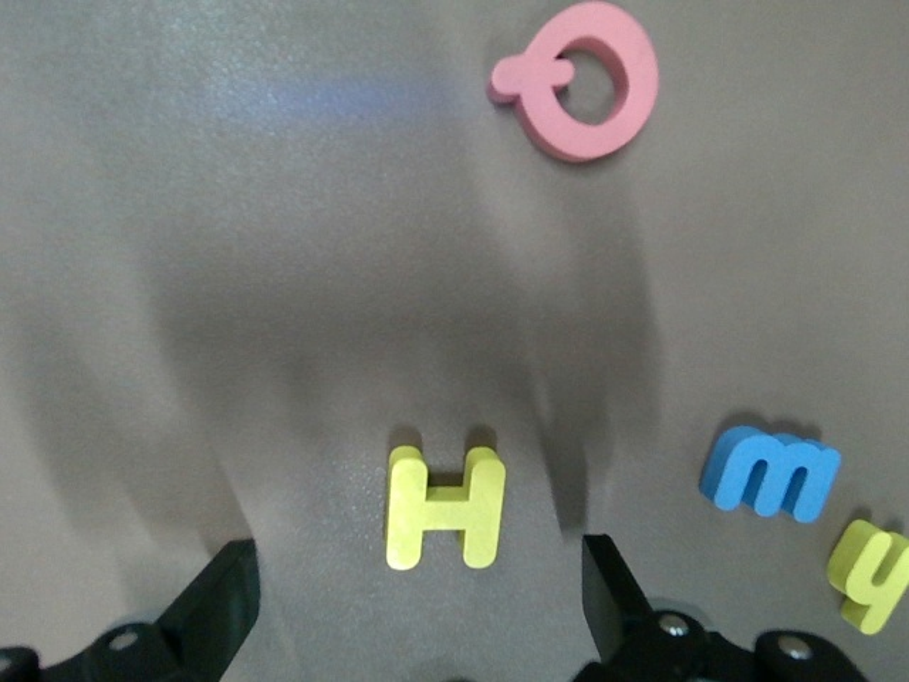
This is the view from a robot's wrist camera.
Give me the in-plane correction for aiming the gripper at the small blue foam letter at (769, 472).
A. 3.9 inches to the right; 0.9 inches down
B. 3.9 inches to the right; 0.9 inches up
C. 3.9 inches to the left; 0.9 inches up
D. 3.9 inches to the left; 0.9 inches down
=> B. 3.9 inches to the right; 0.9 inches up
